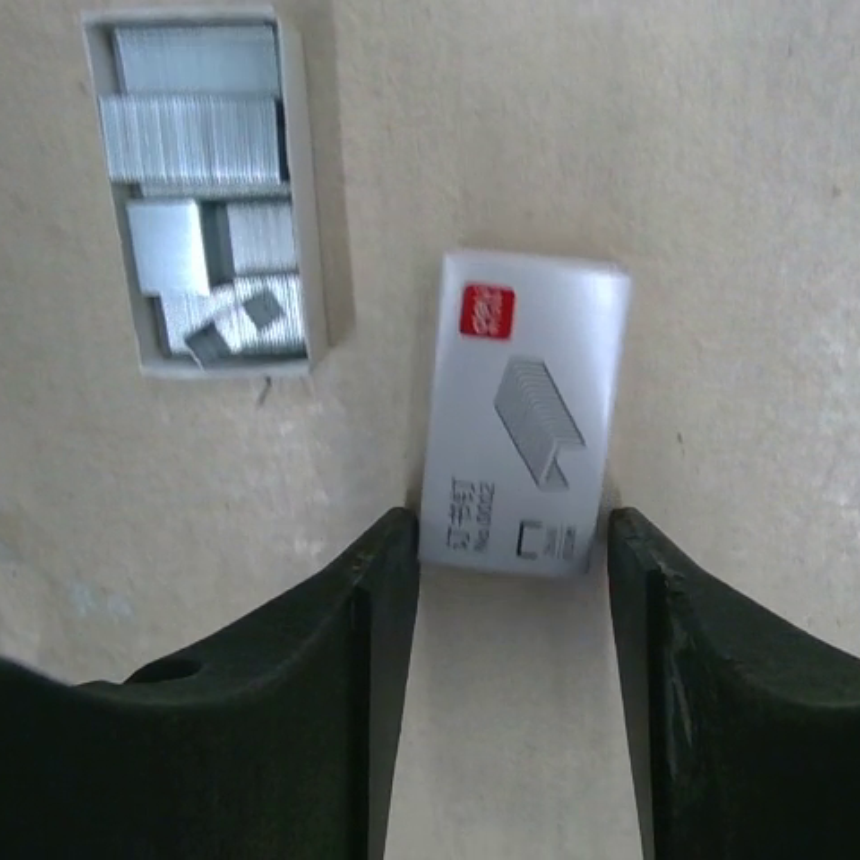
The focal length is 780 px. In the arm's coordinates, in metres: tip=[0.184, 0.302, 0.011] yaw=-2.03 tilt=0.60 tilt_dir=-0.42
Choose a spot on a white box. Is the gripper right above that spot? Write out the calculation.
White box: pixel (531, 309)
Going straight down, the gripper lands at: (512, 522)
Offset right in the image ≈ 0.003 m
Offset up in the image ≈ 0.043 m
Image right, in the arm's axes = (cos(yaw), sin(yaw)) = (cos(-2.03), sin(-2.03)) = (-0.443, -0.896)
Image up, in the arm's axes = (-sin(yaw), cos(yaw)) = (0.896, -0.443)
Move = offset right * image right + offset up * image up = 0.003 * (-0.443, -0.896) + 0.043 * (0.896, -0.443) = (0.037, -0.022) m
Goal = tip + move = (0.184, 0.302) + (0.037, -0.022) = (0.221, 0.280) m
Length of the move = sqrt(0.037^2 + (-0.022)^2) = 0.043 m
Lined up (within 0.02 m)? 0.043 >= 0.02, so no
